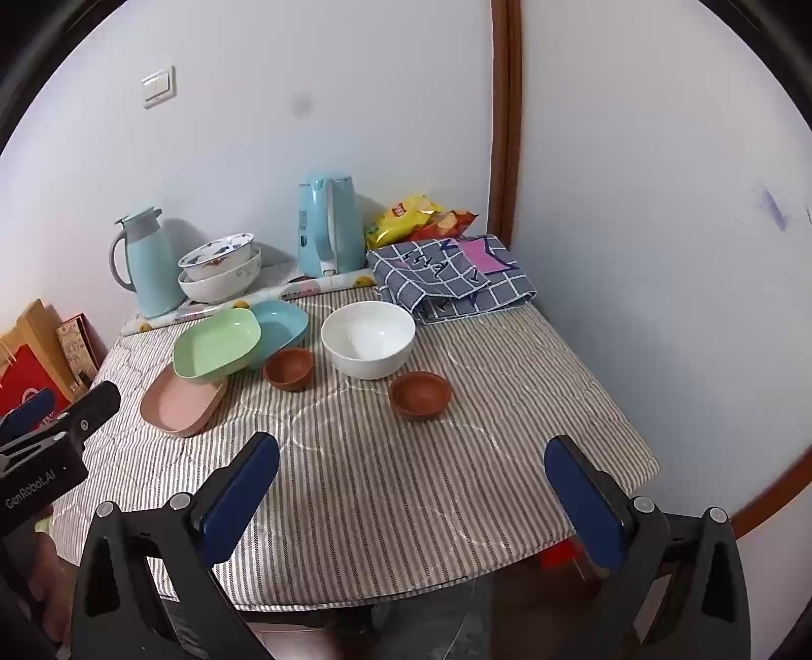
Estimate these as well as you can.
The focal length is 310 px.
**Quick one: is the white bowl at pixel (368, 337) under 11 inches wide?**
yes

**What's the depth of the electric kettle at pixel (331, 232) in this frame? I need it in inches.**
approximately 20.7 inches

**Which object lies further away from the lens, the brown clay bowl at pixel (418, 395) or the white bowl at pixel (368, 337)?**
the white bowl

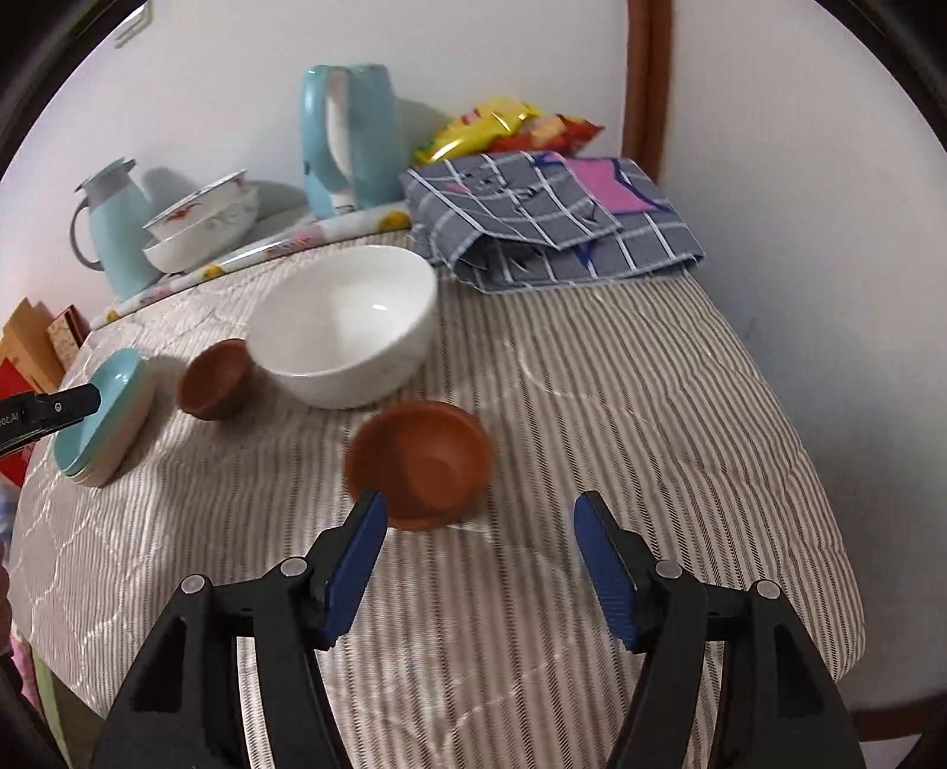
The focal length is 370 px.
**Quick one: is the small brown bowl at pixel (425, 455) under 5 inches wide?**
yes

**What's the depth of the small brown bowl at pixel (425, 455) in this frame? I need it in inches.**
approximately 7.3 inches

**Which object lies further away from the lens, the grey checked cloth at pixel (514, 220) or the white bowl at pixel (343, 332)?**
the grey checked cloth

